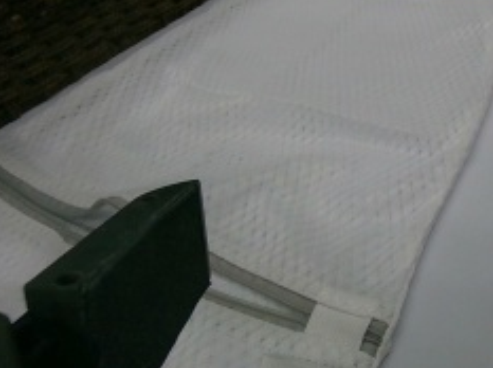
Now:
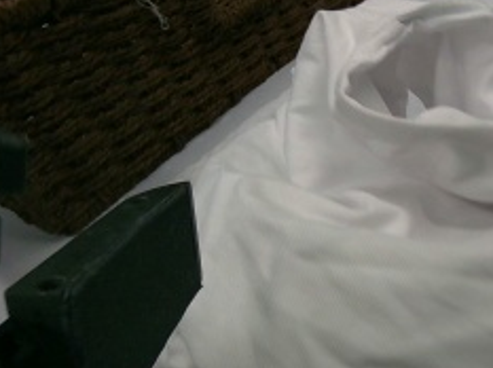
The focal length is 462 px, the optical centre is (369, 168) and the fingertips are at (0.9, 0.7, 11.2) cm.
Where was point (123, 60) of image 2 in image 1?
out of view
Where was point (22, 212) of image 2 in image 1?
out of view
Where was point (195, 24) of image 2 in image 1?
[16, 0]
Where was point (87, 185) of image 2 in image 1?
out of view
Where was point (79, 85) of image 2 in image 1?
out of view
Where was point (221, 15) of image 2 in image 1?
out of view
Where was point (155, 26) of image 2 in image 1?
out of view
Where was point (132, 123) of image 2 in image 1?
out of view
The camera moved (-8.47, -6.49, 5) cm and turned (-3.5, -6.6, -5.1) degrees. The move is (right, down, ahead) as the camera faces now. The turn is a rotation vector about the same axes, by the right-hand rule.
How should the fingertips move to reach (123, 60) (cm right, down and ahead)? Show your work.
In image 1: out of view, so can't triangulate
Estimated depth ~ 24.4 cm
Right of the camera = (x - centre x) * depth / focal length = (123 - 369) * 24.4 / 462 = -13.0 cm
Down from the camera = (y - centre y) * depth / focal length = (60 - 168) * 24.4 / 462 = -5.7 cm
From the fingertips = (right, down, depth) - fingertips = (-13.0, -5.7, 24.4) - (0.9, 0.7, 11.2) = (-13.9, -6.4, 13.2) cm
Would closing now pinch that exact spot? no
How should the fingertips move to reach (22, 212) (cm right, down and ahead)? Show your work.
In image 1: out of view, so can't triangulate
Estimated depth ~ 24.9 cm
Right of the camera ~ -18.9 cm
Down from the camera ~ 2.4 cm
From the fingertips = (right, down, depth) - fingertips = (-18.9, 2.4, 24.9) - (0.9, 0.7, 11.2) = (-19.8, 1.7, 13.7) cm
Would closing now pinch that exact spot? no
